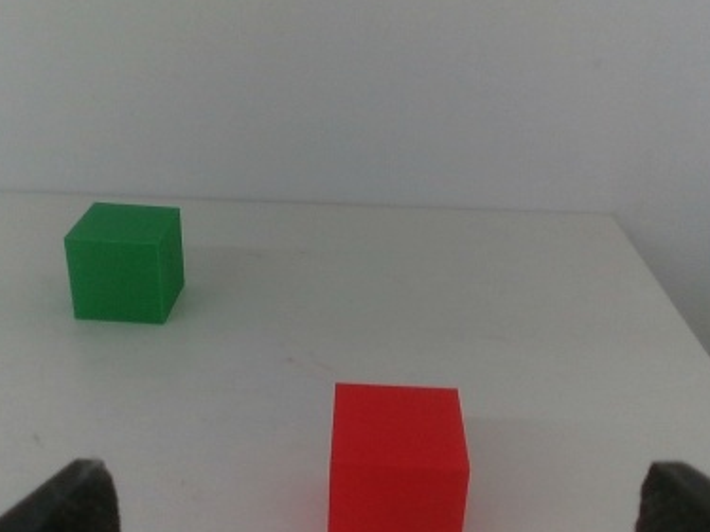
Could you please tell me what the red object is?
A red cube
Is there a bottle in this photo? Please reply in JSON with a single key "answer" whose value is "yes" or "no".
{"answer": "no"}
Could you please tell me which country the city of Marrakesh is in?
Marrakesh is in Morocco.
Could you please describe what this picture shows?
A green cube and a red cube sit on a white surface in front of a plain pale wall, with dark gripper fingers visible at the lower corners.
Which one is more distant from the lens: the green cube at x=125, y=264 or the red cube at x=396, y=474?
the green cube
